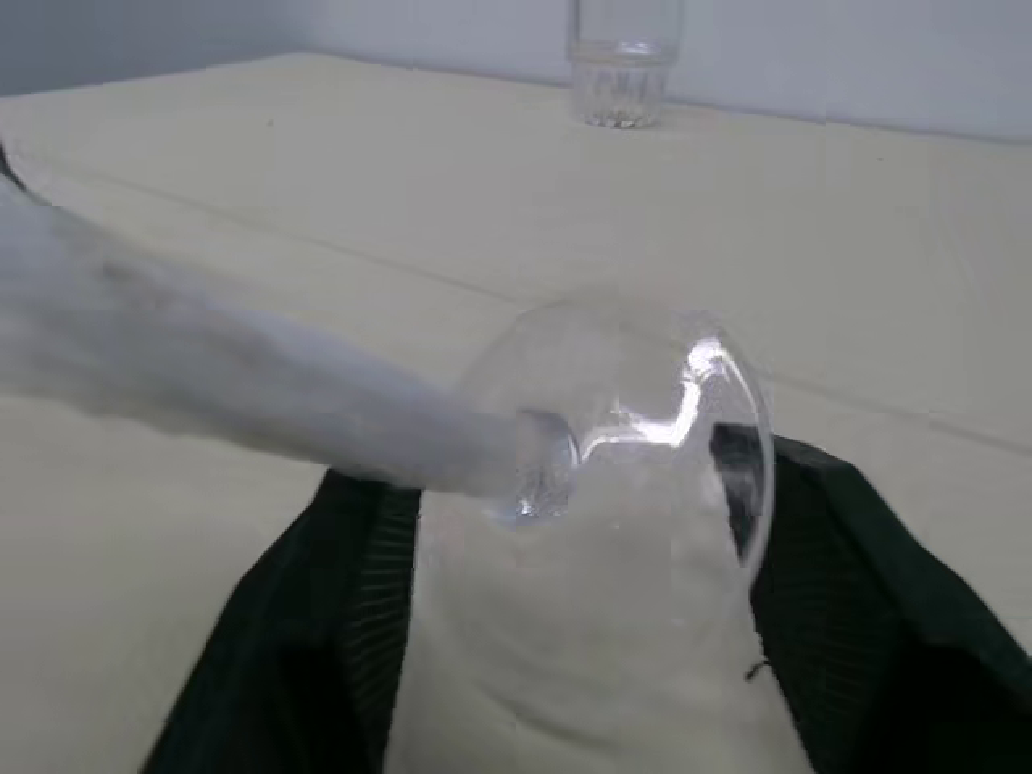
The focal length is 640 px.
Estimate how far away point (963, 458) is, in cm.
17.2
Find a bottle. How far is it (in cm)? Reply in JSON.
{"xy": [624, 41], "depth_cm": 47.9}
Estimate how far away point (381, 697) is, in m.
0.070
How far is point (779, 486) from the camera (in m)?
0.079
